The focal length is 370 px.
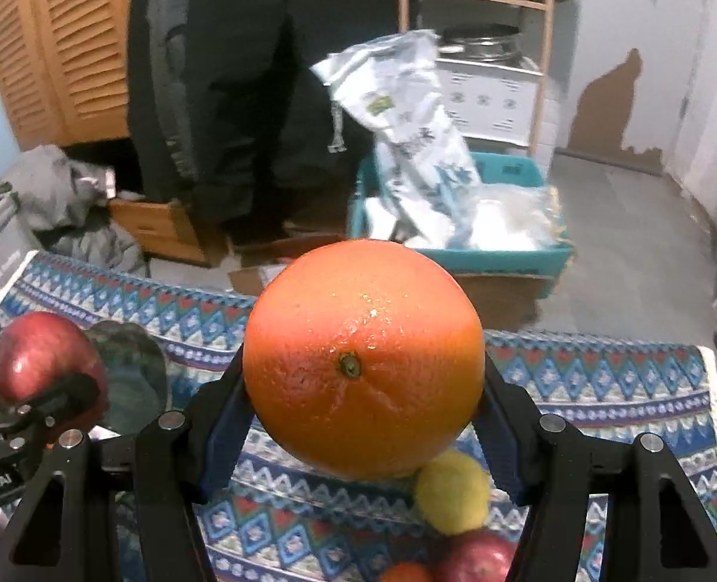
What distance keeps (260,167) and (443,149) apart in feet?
1.11

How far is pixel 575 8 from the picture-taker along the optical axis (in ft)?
2.07

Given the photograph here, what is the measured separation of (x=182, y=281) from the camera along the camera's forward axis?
0.97 metres

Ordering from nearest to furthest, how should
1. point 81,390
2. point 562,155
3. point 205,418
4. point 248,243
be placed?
point 205,418 < point 81,390 < point 248,243 < point 562,155

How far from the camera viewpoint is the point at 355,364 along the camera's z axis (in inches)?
2.93

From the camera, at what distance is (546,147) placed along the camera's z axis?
3.223 ft

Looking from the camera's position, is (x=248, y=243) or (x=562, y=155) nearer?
(x=248, y=243)

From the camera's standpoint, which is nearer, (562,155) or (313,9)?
(313,9)

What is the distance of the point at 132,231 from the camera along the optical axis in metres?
0.95

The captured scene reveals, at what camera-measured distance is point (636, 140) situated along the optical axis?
1.24 m

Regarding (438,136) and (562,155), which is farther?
(562,155)

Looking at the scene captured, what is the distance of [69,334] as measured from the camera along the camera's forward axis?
141 mm

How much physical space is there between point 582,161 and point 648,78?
0.54 meters

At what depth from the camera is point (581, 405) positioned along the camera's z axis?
0.33 metres

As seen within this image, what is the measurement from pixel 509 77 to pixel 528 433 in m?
0.71

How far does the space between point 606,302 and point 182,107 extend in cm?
112.7

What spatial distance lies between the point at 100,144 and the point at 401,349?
1.19 m

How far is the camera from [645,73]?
3.276 feet

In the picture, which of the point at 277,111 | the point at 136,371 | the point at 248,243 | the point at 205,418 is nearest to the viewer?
the point at 205,418

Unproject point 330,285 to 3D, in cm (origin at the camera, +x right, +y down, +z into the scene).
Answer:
(-0.6, -0.1, 8.3)

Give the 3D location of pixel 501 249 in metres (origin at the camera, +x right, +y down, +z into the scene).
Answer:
(0.221, -0.062, 0.535)

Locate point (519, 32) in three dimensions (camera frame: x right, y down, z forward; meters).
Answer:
(0.366, -0.571, 0.616)

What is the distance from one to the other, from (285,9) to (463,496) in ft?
2.15
